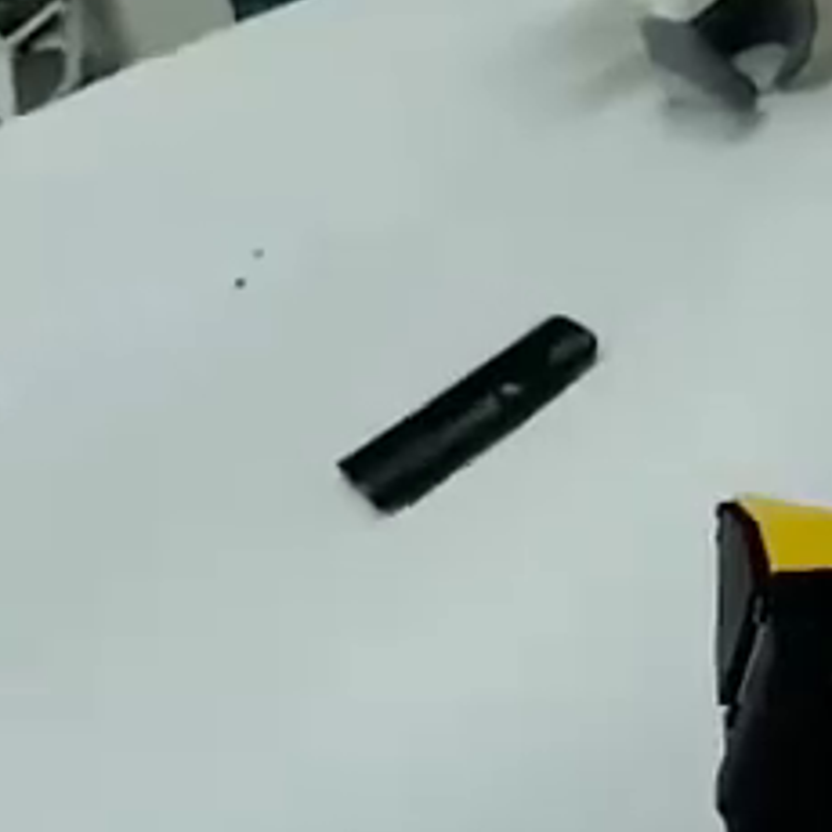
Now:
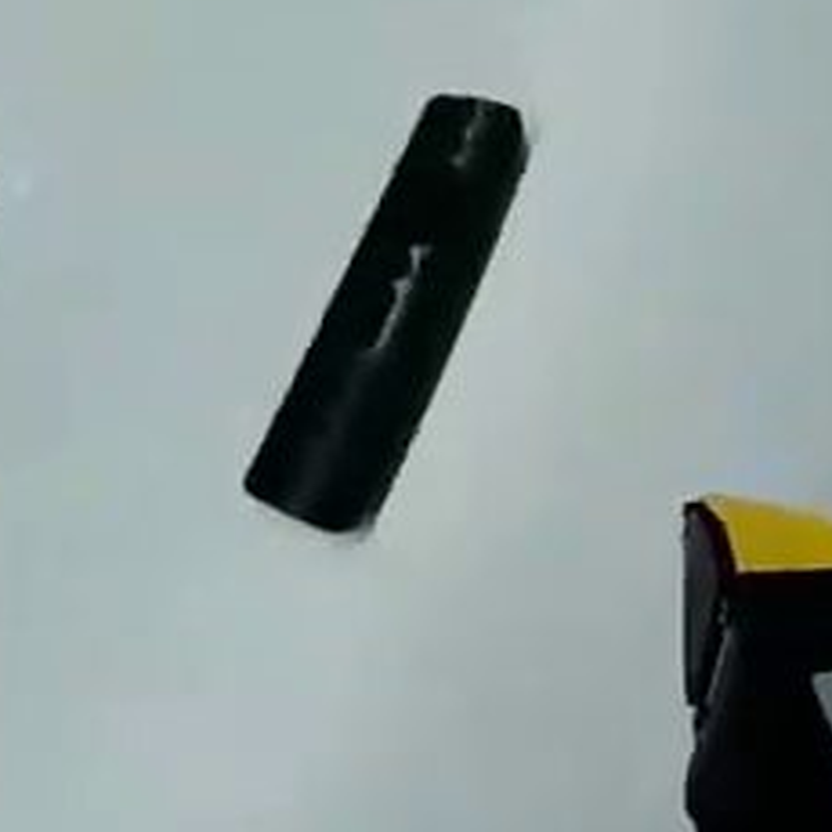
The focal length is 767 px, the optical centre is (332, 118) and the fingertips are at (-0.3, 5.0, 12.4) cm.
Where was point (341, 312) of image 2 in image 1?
[447, 400]
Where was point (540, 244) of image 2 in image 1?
[582, 419]
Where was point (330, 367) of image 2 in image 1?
[426, 423]
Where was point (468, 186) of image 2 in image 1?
[552, 367]
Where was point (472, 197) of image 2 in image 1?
[551, 373]
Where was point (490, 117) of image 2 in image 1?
[583, 337]
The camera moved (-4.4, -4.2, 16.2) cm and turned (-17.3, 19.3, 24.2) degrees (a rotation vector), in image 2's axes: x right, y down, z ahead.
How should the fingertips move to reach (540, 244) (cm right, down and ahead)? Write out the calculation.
Match in image 1: (582, 419)
Lens distortion: too large to triangulate
Estimated depth ≈ 23.8 cm
Right of the camera ≈ 6.7 cm
Down from the camera ≈ 4.0 cm
From the fingertips = (right, down, depth) - fingertips = (6.7, 4.0, 23.8) - (-0.3, 5.0, 12.4) = (7.0, -1.0, 11.4) cm
Between the fingers? no
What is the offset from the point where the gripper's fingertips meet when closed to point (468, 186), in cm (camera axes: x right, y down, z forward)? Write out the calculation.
Match in image 1: (552, 367)
Lens distortion: too large to triangulate
Estimated depth ≈ 25.1 cm
Right of the camera = (x - centre x) · depth / focal length = (468 - 332) · 25.1 / 767 = 4.5 cm
Down from the camera = (y - centre y) · depth / focal length = (186 - 118) · 25.1 / 767 = 2.2 cm
From the fingertips = (right, down, depth) - fingertips = (4.5, 2.2, 25.1) - (-0.3, 5.0, 12.4) = (4.8, -2.8, 12.7) cm
Between the fingers? no
